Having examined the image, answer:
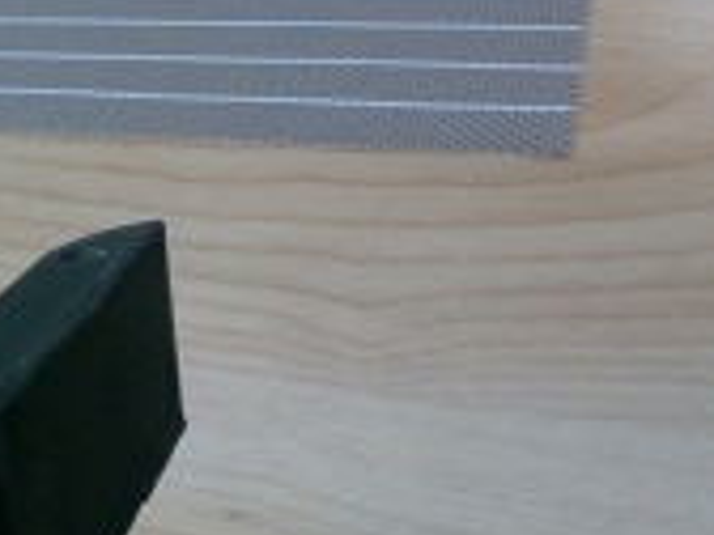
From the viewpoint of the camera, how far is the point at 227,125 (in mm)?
223

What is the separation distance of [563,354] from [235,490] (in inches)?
2.57

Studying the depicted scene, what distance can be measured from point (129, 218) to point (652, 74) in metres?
0.123

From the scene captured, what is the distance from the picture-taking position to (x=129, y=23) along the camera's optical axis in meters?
0.251

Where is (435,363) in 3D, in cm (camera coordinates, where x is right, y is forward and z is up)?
(1.6, 17.8, -1.8)

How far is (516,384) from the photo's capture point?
17.1 centimetres

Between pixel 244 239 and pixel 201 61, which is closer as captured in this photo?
pixel 244 239

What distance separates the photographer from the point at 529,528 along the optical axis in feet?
0.516

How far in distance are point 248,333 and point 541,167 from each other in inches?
2.77

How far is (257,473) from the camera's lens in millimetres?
175

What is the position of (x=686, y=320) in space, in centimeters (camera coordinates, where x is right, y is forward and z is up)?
(6.2, 16.9, -1.0)

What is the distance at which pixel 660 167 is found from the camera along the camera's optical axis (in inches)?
7.38

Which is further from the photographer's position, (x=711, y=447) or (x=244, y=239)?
(x=244, y=239)

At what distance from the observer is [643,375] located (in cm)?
16.6

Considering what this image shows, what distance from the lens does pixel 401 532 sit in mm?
163

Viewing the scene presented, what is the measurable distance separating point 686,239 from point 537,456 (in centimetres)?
5.3

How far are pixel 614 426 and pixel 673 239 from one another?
0.041 m

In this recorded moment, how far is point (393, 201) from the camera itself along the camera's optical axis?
0.200 m

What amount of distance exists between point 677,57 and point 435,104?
56 millimetres

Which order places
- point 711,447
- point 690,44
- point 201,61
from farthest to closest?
point 201,61 > point 690,44 > point 711,447

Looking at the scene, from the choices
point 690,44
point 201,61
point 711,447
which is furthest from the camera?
point 201,61

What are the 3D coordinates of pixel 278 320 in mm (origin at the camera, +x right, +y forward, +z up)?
(-15, 191, -11)

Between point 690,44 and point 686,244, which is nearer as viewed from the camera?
point 686,244
